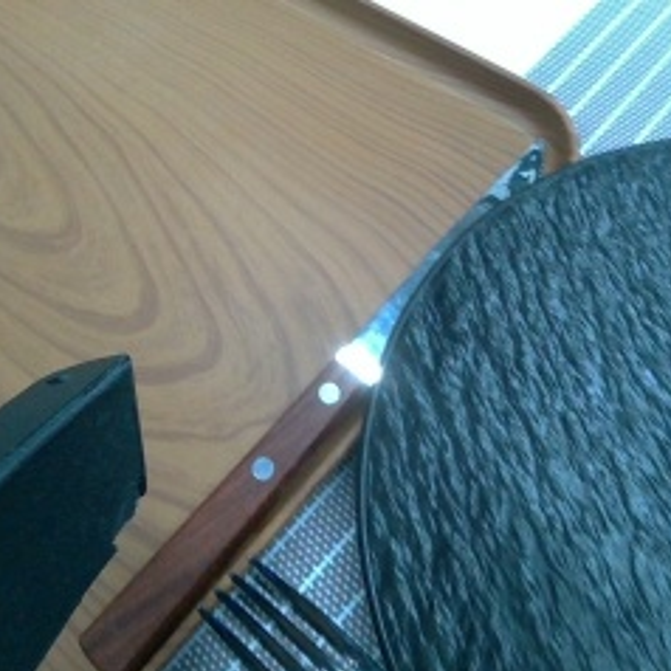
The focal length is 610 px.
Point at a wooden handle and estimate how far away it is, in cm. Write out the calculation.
Position in the image: (173, 585)
Opposite edges: (205, 503), (244, 539)
Apparent size = sqrt((244 - 205)^2 + (539 - 503)^2) = 53 px
Physical size: about 1.4 cm
Distance = focal length * physical size / apparent size = 610 * 1.4 / 53 = 16.1 cm
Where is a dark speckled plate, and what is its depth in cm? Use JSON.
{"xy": [573, 553], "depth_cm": 14.6}
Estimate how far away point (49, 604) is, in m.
0.069
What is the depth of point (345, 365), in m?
0.177
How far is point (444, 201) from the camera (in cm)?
20.7
